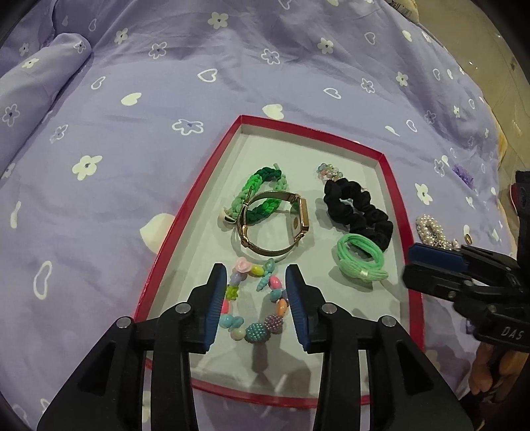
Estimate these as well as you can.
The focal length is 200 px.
If the black scrunchie were picked up and set down at the pink charm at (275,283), it would have traveled across the image to the left.
The vertical direction in the picture that takes the pink charm to the gold watch is up.
